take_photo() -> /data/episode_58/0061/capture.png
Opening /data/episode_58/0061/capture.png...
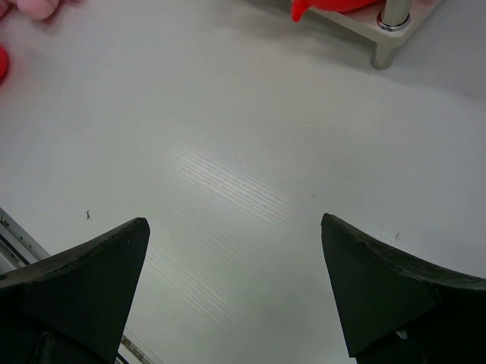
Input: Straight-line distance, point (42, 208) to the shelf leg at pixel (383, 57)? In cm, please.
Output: 47.9 cm
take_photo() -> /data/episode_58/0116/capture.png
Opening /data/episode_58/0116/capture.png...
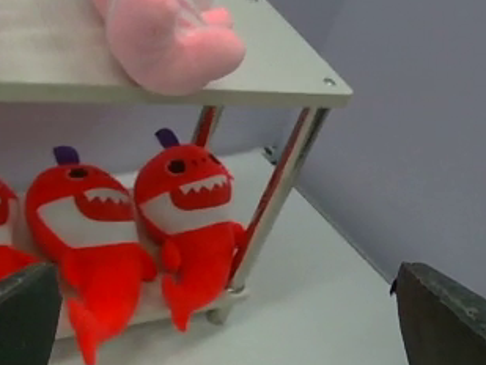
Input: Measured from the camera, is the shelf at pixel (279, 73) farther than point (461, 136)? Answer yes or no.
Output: no
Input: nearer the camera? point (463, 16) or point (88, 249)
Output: point (88, 249)
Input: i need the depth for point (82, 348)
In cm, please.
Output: 55.6 cm
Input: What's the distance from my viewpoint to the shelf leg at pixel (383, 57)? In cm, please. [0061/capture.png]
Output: 33.4 cm
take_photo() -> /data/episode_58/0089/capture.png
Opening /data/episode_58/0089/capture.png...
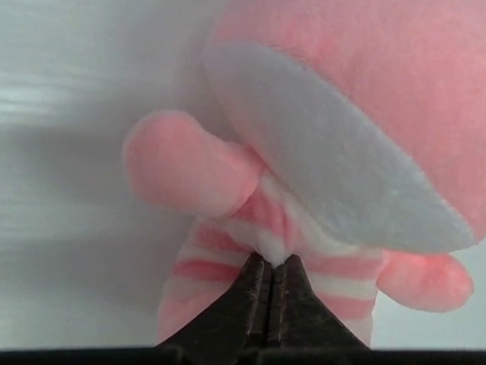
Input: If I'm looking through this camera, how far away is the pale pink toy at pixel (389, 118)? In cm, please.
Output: 11.7 cm
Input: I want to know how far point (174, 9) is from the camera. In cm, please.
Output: 19.4 cm
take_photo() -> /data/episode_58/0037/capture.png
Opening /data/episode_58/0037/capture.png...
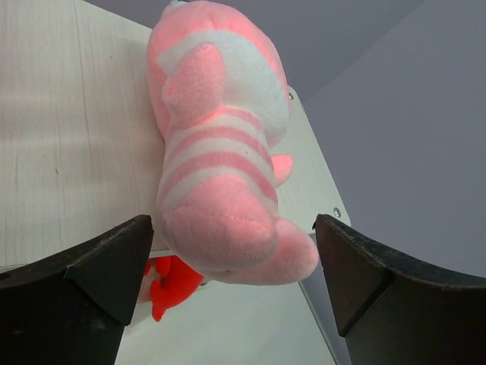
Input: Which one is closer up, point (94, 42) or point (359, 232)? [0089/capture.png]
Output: point (359, 232)
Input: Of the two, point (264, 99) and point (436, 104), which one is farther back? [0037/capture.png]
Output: point (436, 104)
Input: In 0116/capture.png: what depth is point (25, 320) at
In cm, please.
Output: 12.7 cm
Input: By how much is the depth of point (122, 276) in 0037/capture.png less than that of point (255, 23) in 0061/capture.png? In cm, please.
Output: 30.3 cm
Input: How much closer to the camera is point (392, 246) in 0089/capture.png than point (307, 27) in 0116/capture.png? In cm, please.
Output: 81.0 cm
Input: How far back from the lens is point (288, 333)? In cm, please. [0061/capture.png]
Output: 29.5 cm
